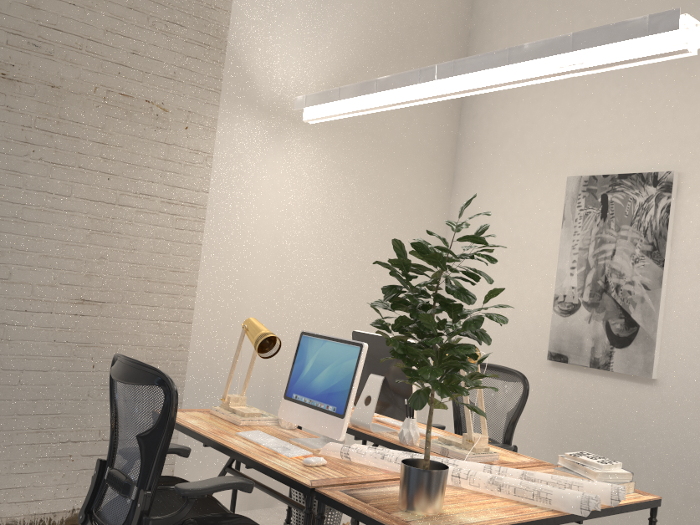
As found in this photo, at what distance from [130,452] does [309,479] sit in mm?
668

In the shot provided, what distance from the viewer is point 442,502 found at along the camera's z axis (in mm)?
2420

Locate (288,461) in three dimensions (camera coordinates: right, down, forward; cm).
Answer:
(-24, 78, 291)

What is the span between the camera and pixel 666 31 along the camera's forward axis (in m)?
2.51

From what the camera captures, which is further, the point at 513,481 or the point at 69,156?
the point at 69,156

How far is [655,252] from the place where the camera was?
4170 mm

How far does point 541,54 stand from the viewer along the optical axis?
9.61 ft

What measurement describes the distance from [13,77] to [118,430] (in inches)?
76.0

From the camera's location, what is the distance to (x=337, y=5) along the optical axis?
4890mm

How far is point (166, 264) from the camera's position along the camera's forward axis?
13.9 ft

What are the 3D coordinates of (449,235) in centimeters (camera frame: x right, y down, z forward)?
(75, -20, 557)

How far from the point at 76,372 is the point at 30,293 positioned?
1.58 feet

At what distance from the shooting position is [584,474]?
2990mm

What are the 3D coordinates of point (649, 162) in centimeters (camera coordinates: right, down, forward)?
(177, -59, 432)

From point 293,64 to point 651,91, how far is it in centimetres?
219

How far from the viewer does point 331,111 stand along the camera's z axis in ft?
13.6

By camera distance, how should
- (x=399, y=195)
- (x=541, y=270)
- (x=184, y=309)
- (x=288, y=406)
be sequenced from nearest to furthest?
(x=288, y=406)
(x=184, y=309)
(x=541, y=270)
(x=399, y=195)

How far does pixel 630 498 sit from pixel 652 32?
70.0 inches

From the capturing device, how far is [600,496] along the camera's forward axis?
8.95ft

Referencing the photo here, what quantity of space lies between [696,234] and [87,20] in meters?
3.47

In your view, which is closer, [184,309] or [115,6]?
[115,6]

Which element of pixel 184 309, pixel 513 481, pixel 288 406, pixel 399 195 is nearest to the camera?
pixel 513 481

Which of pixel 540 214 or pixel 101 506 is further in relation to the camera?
pixel 540 214
